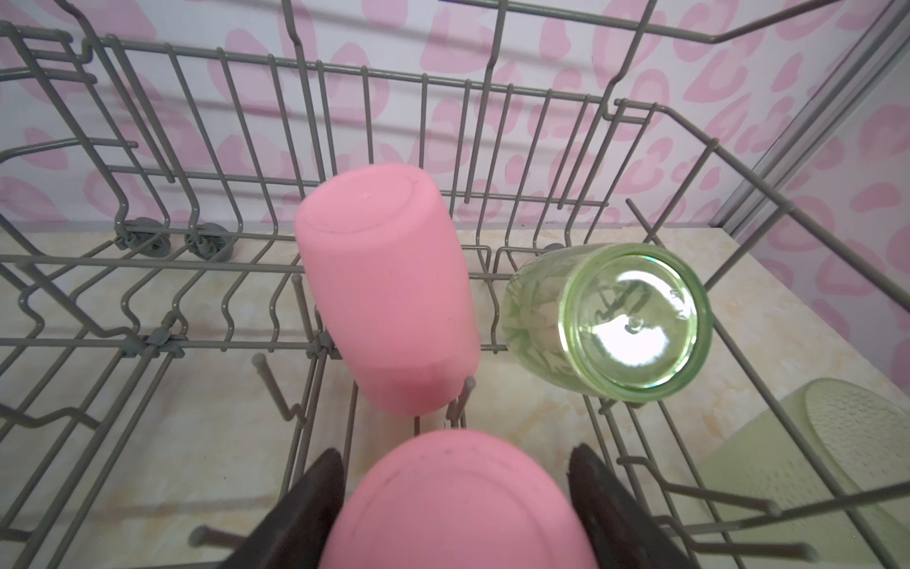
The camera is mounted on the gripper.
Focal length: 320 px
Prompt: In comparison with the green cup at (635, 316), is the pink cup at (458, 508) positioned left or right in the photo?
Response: Left

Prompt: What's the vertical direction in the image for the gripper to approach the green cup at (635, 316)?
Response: Up

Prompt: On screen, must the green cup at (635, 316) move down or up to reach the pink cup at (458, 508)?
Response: Down

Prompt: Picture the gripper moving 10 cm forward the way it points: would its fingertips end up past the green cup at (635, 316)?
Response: Yes

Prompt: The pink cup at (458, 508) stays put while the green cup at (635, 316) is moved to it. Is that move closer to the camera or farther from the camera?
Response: Closer

